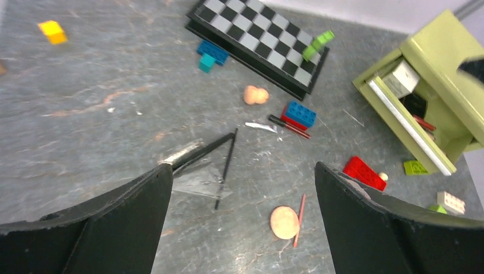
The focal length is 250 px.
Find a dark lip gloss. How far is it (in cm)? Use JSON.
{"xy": [273, 118], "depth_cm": 52.9}
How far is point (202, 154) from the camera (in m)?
0.46
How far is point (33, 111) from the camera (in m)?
0.40
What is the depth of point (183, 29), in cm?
54.1
